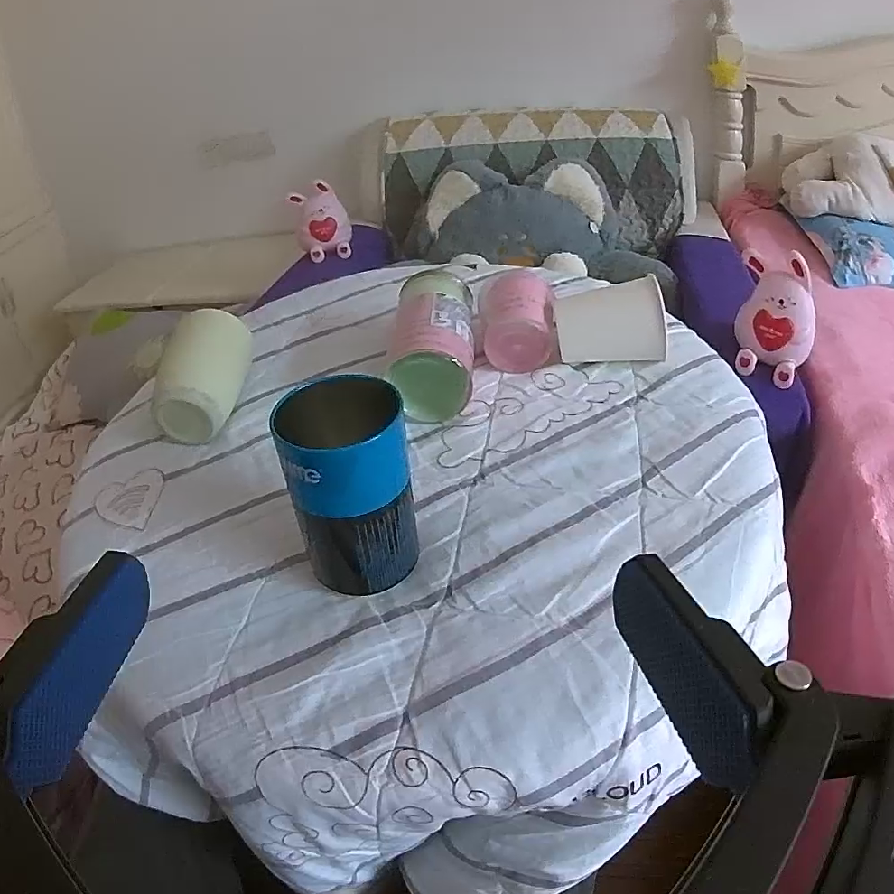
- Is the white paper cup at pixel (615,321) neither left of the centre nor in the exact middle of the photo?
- Yes.
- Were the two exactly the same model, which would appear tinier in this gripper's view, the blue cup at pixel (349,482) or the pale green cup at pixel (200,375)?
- The pale green cup.
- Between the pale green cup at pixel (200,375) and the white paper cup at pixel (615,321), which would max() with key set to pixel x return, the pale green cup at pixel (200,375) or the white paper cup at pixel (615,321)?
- The white paper cup.
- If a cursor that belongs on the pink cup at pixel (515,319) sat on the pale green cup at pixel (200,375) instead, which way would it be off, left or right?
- Left.
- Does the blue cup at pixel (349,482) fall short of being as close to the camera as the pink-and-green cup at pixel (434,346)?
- No.
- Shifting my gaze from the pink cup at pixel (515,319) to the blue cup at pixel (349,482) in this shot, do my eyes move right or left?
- Left.
